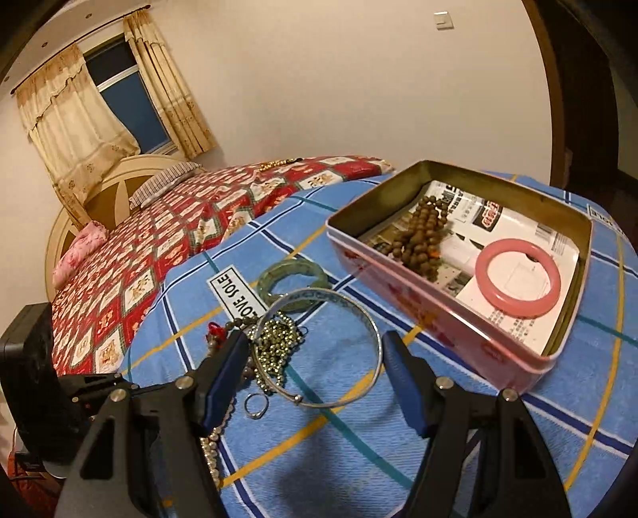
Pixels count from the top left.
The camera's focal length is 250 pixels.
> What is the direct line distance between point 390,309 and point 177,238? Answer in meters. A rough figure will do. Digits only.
0.45
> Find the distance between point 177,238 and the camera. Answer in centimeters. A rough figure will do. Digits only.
45
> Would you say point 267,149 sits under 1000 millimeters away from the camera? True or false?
False.
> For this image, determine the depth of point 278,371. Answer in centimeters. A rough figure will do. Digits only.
16
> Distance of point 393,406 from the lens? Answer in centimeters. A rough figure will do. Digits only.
12
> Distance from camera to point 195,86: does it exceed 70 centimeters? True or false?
True.
